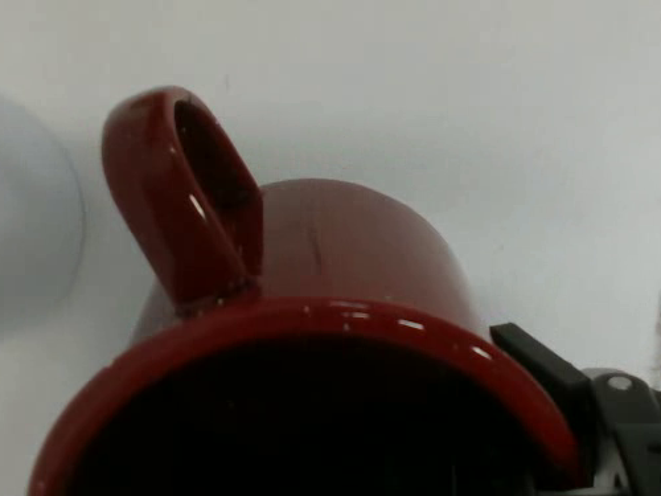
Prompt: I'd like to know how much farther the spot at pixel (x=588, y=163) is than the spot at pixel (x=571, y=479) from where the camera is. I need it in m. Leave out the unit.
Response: 0.15

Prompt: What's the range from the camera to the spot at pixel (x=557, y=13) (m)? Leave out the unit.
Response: 0.28

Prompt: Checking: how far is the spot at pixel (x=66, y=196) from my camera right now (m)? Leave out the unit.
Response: 0.30

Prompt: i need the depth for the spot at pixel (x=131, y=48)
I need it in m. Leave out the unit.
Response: 0.30

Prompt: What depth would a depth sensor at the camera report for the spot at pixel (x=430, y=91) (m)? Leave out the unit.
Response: 0.29

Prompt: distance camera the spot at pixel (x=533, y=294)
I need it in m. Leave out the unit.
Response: 0.29

